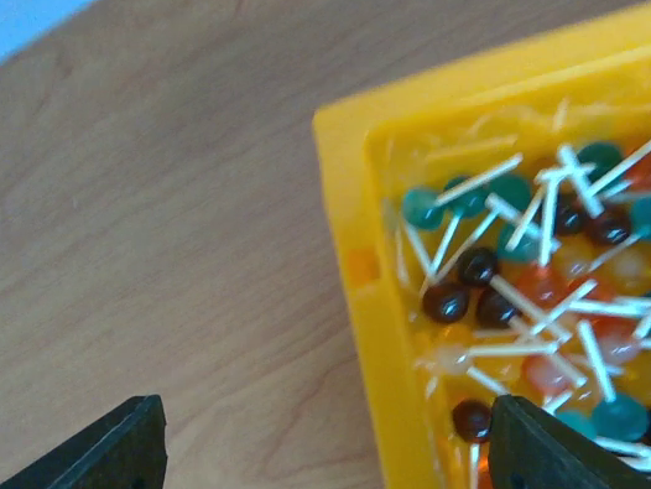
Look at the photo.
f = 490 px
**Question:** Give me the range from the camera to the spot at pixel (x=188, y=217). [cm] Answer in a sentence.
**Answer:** The estimated depth of the spot at pixel (x=188, y=217) from the camera is 19.1 cm.

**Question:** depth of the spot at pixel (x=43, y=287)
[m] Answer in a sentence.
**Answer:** The distance between the lens and the spot at pixel (x=43, y=287) is 0.203 m.

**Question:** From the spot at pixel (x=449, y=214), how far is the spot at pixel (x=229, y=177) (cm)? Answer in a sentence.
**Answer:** Taking depth into account, the spot at pixel (x=449, y=214) and the spot at pixel (x=229, y=177) are 8.5 cm apart.

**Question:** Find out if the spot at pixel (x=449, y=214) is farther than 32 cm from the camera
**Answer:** No

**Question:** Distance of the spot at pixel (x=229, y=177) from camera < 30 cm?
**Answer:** Yes

